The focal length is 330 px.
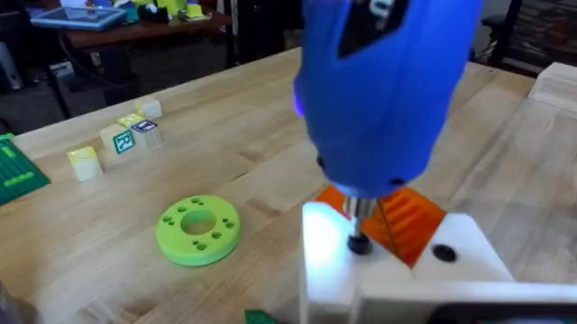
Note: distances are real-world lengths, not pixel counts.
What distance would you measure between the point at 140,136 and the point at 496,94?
2.356 ft

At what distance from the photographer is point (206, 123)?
57.0 cm

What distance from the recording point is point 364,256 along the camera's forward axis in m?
0.11

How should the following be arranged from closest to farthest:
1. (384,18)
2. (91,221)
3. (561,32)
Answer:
(384,18)
(91,221)
(561,32)

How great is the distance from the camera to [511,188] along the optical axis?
1.514ft

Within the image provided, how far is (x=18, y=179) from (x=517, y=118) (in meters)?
0.83

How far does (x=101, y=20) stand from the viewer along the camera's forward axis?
1315 millimetres

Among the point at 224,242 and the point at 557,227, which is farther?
the point at 557,227

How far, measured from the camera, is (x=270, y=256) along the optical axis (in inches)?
13.96

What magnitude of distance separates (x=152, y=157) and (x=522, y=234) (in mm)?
501

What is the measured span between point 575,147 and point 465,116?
0.574 ft

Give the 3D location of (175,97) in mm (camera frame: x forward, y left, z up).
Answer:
(643, 217, 133)

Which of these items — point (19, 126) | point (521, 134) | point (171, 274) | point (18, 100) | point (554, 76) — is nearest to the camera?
point (171, 274)

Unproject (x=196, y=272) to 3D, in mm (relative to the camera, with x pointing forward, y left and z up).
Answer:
(335, 91, -109)

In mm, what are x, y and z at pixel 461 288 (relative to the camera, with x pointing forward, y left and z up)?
(85, -45, -32)

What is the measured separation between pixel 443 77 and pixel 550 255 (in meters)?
0.41

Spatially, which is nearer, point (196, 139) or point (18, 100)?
point (196, 139)

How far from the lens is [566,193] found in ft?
1.50

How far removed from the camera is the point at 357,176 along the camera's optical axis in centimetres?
9.8

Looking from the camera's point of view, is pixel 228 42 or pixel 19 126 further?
pixel 228 42

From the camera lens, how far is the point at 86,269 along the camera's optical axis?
13.12 inches

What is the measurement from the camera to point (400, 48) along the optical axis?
0.233 feet

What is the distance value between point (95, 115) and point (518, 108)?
0.81 metres
